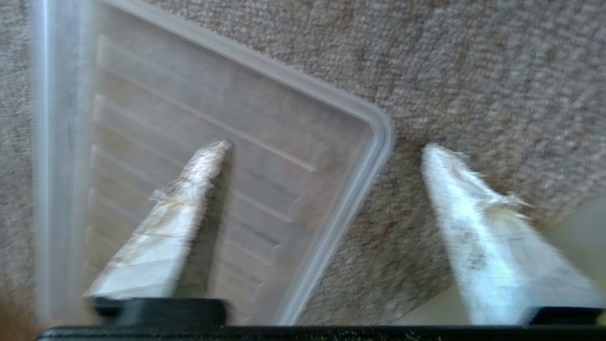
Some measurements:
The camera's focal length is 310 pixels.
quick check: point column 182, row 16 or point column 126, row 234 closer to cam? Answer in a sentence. In the depth comparison of point column 182, row 16 and point column 126, row 234, the closer one is point column 182, row 16.
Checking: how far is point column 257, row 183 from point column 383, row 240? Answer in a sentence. Between point column 257, row 183 and point column 383, row 240, the distance is 2.8 inches.
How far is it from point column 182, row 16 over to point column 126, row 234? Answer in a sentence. The Euclidean distance from point column 182, row 16 to point column 126, row 234 measures 5.9 inches.
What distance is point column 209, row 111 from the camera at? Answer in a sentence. Point column 209, row 111 lies at roughly 6.2 inches from the camera.
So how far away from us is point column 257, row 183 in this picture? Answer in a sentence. Seen from the camera, point column 257, row 183 lies at a depth of 6.5 inches.
